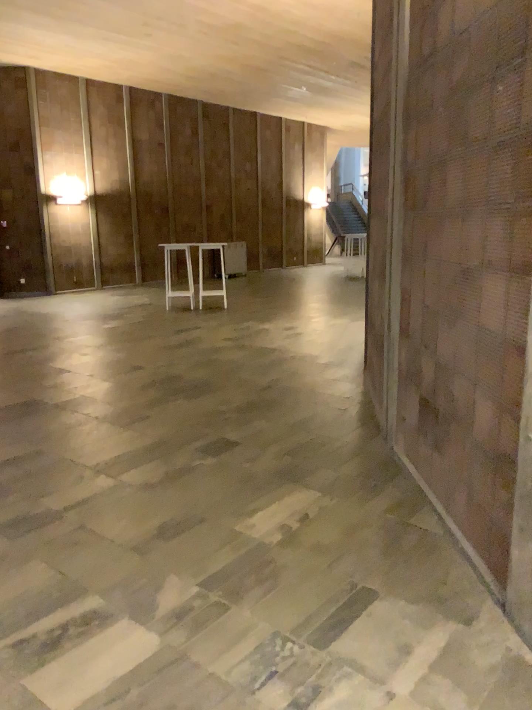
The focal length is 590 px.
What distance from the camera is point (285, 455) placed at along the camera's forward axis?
3.88m

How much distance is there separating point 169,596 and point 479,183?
216cm

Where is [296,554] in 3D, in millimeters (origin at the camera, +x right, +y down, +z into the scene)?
(137, 940, 2734)

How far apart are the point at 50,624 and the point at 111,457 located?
163cm

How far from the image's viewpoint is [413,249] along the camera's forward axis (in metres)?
3.43

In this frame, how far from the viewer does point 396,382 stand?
12.6 feet

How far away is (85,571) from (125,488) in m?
0.83

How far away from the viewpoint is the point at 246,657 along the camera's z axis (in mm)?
2098

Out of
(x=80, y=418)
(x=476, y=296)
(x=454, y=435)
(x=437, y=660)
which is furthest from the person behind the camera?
(x=80, y=418)

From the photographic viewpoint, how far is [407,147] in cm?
348

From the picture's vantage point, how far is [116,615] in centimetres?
233

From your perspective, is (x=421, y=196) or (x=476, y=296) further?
(x=421, y=196)

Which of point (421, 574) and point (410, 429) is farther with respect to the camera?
point (410, 429)

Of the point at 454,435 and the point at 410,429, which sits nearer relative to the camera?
the point at 454,435

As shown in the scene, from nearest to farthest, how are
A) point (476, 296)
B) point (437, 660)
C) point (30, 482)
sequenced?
point (437, 660)
point (476, 296)
point (30, 482)

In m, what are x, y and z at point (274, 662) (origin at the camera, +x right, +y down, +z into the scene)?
(0.03, 1.09, 2.07)

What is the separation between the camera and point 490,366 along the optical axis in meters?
2.37

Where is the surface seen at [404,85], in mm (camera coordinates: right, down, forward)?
(812, -1576, 3465)

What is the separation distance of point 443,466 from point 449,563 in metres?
0.50

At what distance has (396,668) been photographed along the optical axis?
203 centimetres

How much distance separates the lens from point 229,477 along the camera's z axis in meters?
3.56

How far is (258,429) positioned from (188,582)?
186 cm

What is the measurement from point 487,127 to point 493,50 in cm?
28
